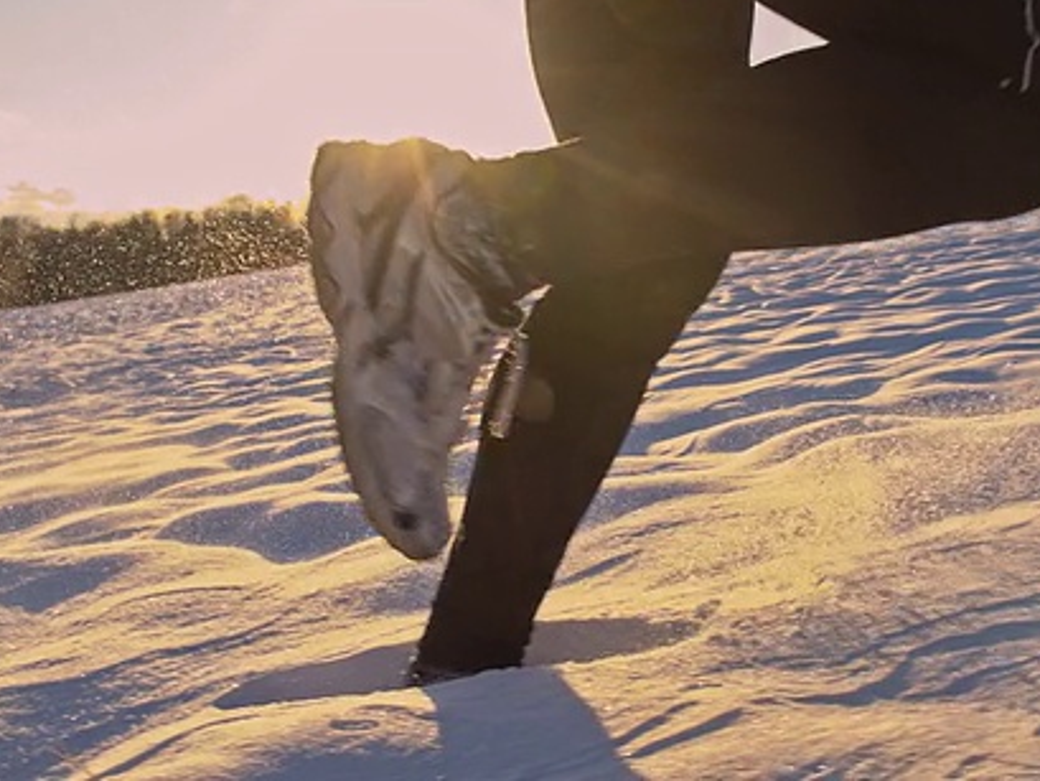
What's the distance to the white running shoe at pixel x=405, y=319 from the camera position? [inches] 48.9 in
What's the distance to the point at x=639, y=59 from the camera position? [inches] 57.7 in
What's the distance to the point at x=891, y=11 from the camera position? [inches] 49.6 in
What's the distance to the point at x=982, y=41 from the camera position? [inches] 49.6 in
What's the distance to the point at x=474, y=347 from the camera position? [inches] 48.8 in
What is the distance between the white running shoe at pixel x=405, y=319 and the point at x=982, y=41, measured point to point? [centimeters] 43.2 cm
